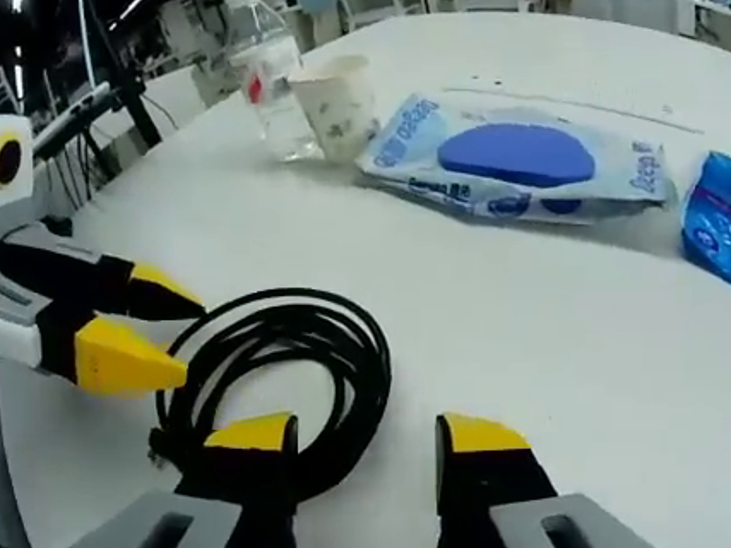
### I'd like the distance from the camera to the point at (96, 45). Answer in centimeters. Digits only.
42.9

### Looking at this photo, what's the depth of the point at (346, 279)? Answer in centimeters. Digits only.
20.1

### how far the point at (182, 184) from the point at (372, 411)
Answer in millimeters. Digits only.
350

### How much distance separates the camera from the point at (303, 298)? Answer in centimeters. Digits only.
19.9

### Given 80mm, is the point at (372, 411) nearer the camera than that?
No

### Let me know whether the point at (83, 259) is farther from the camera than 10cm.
Yes

